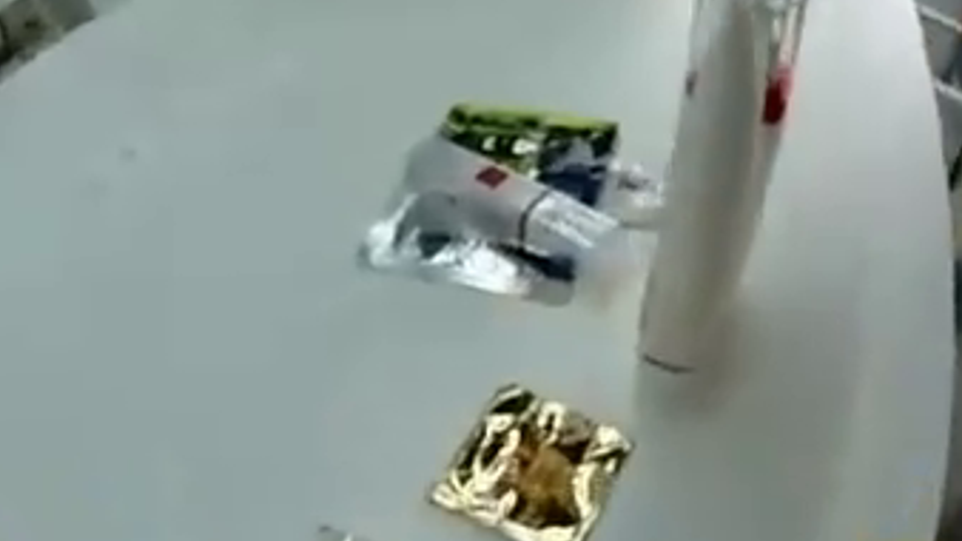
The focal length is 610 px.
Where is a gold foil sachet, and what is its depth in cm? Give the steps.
Location: (533, 471)
Endpoints: (467, 438), (604, 506)
Span in the image = sqrt((604 - 467)^2 + (506 - 438)^2) = 153 px
True span: about 6.3 cm
Distance = focal length * true span / span in the image = 610 * 6.3 / 153 = 25.1 cm
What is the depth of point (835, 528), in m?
0.21
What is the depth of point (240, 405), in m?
0.27
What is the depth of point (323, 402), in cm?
26.6
